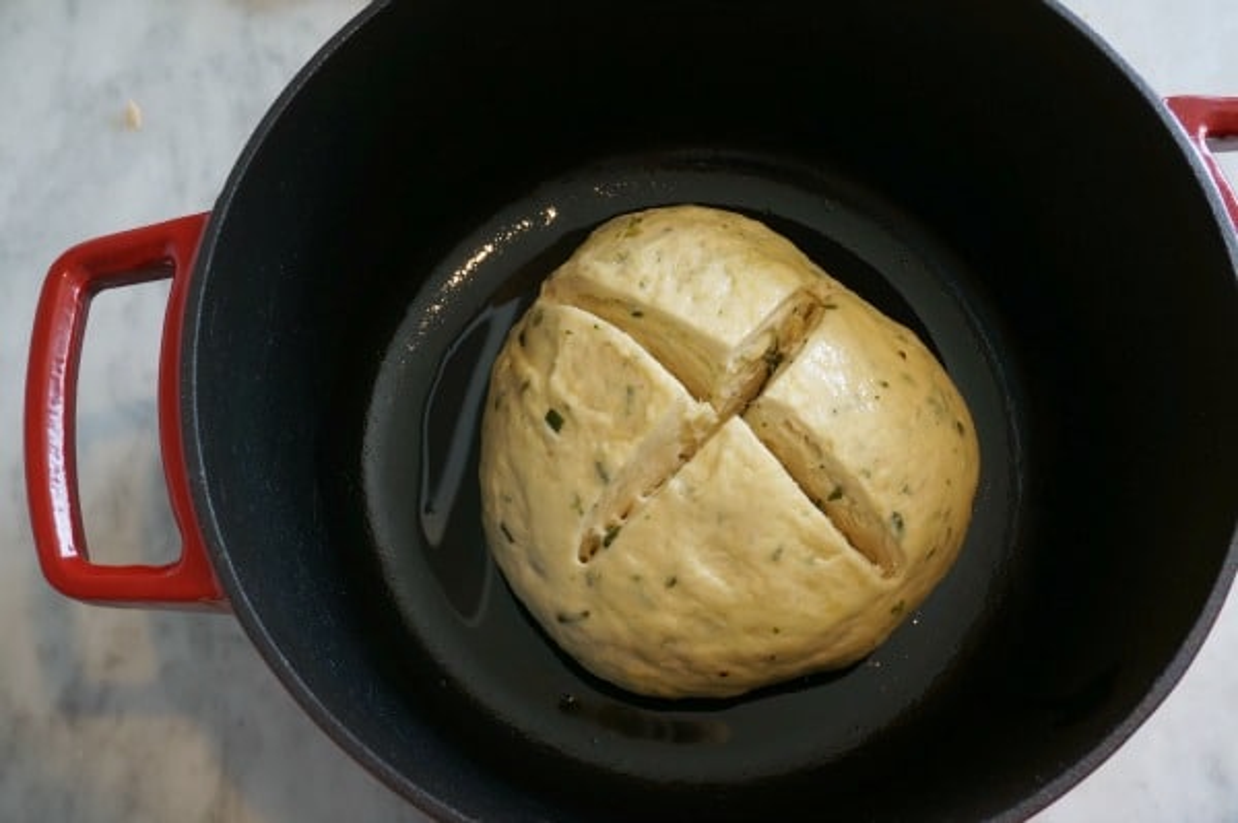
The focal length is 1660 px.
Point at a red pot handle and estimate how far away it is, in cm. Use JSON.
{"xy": [62, 421], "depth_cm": 47.0}
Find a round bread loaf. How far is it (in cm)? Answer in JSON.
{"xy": [717, 458], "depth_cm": 48.8}
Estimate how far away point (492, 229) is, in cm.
59.4
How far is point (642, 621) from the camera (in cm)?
49.4
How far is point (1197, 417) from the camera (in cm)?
49.6
